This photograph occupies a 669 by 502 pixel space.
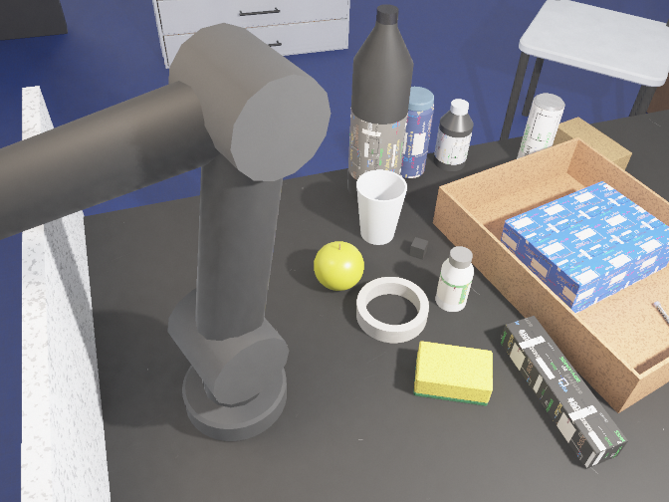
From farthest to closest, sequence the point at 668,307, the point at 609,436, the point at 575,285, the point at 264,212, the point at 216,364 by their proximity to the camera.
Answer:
the point at 668,307 > the point at 575,285 > the point at 609,436 > the point at 216,364 > the point at 264,212

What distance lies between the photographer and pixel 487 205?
1036 millimetres

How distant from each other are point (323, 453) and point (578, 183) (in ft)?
2.219

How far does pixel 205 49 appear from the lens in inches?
19.41

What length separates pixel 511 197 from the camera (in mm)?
1053

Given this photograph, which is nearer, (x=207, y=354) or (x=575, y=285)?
(x=207, y=354)

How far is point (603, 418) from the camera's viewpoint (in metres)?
0.713

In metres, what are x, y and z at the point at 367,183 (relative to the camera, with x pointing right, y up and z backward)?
(0.051, 0.102, -0.949)

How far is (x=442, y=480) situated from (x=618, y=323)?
1.180 ft

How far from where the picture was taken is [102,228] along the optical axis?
3.212ft

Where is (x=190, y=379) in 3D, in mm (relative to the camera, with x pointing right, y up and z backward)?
(-169, -152, -747)

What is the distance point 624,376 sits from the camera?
72.9cm

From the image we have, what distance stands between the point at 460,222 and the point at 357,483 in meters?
0.419

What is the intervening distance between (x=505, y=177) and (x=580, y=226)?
0.165 meters

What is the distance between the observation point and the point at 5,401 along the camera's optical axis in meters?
1.486

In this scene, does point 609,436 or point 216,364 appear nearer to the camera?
point 216,364

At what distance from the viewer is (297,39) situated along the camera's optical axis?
265.7 cm
